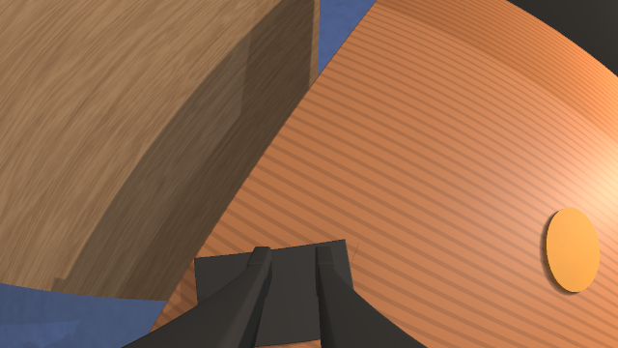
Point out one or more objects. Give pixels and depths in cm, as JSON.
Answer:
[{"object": "coaster", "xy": [572, 249], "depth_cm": 23.7}, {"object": "box", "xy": [286, 291], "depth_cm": 21.6}]

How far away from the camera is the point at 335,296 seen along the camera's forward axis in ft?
0.297

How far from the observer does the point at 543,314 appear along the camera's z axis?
218mm

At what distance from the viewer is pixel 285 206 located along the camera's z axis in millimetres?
264

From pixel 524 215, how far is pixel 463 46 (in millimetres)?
217

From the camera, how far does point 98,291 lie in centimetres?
39.0

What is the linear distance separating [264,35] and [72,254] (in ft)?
1.508

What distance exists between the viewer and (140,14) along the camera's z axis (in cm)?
26.4

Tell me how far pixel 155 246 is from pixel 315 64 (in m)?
0.604

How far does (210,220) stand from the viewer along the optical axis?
68.4cm

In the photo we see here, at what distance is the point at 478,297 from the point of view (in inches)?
9.05

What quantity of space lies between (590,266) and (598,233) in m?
0.046

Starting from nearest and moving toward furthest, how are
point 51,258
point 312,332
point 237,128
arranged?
point 312,332 → point 51,258 → point 237,128

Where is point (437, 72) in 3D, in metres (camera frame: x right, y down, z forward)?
(0.145, -0.114, 0.321)

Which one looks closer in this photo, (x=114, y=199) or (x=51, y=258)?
(x=51, y=258)

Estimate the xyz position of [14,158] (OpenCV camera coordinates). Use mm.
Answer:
(-270, -15, 196)

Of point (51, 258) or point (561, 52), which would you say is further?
point (561, 52)

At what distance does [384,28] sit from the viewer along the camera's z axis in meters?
0.347
